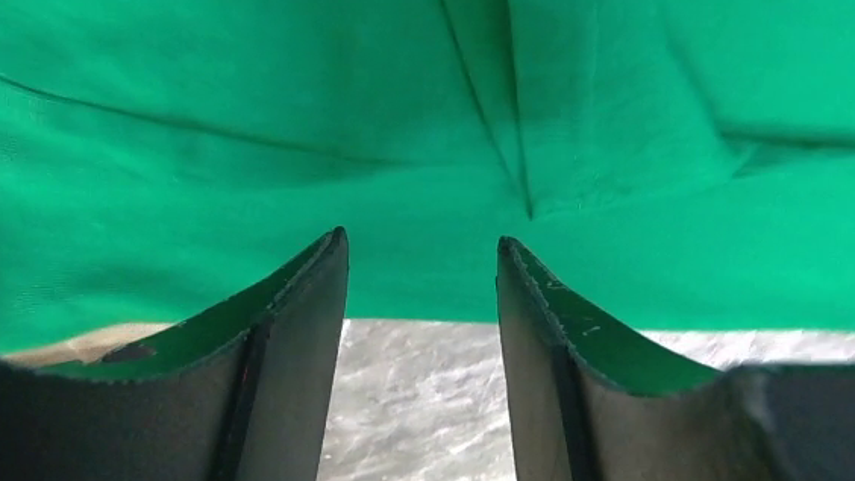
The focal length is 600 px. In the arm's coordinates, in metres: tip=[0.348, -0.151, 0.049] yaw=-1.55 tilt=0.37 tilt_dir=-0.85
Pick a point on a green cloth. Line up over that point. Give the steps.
Green cloth: at (623, 40)
Spot straight below the gripper: (390, 162)
Error right in the picture ≈ 0.069 m
Error up in the picture ≈ 0.034 m
Picture right, in the arm's axes = (cos(yaw), sin(yaw)) = (cos(-1.55), sin(-1.55)) = (0.021, -1.000)
Picture up, in the arm's axes = (-sin(yaw), cos(yaw)) = (1.000, 0.021)
Move = error right × picture right + error up × picture up = 0.069 × (0.021, -1.000) + 0.034 × (1.000, 0.021) = (0.035, -0.068) m
Target = tip + move = (0.348, -0.151) + (0.035, -0.068) = (0.383, -0.219) m
Distance to move = √(0.035² + (-0.068)²) = 0.076 m
Already lined up (within 0.02 m)? 0.076 ≥ 0.02, so no
